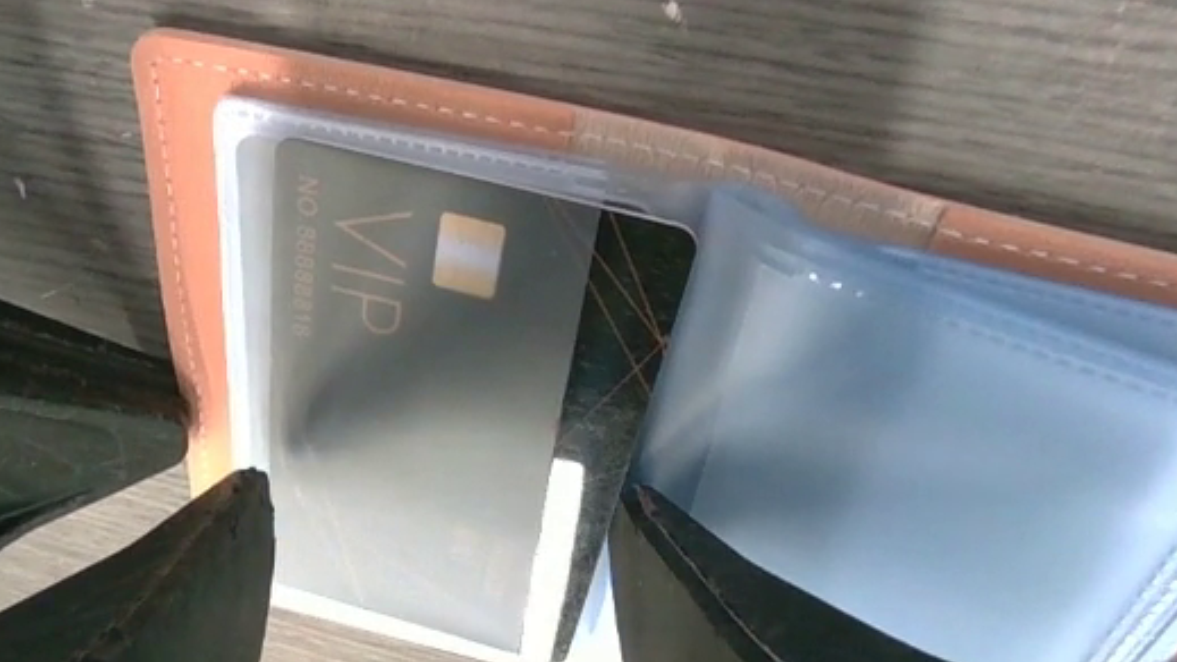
Grasp planning: width of the black card?
(A) 55 millimeters (B) 93 millimeters (C) 259 millimeters (D) 155 millimeters
A
I'd like the distance from the camera to the wallet at <1037, 434>.
(A) 120 millimeters (B) 56 millimeters
A
